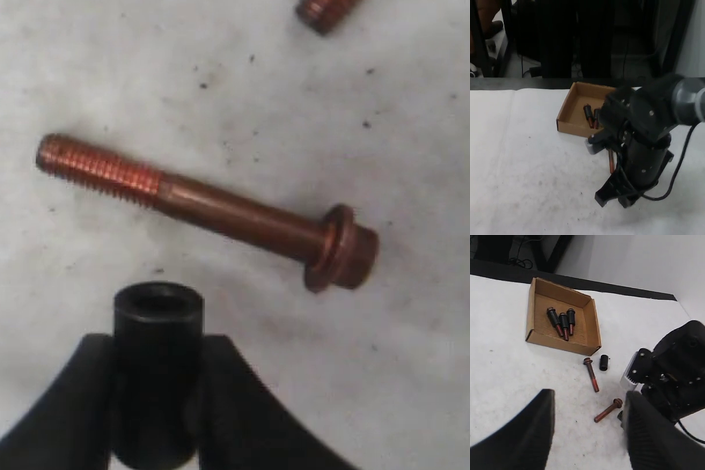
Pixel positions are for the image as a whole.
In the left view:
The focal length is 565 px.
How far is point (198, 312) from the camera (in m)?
0.106
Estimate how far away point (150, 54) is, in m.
0.119
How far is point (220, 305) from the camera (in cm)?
13.8
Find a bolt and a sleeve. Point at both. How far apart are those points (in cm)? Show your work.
Bolt: pixel (210, 213), depth ≈ 12.0 cm
Sleeve: pixel (155, 372), depth ≈ 10.4 cm
Difference in the image plane ≈ 3.1 cm
Depth difference = 12.0 - 10.4 = 1.6 cm
Straight-line distance = sqrt(difference in the image plane^2 + depth difference^2) = sqrt(3.1^2 + 1.6^2) = 3.5 cm
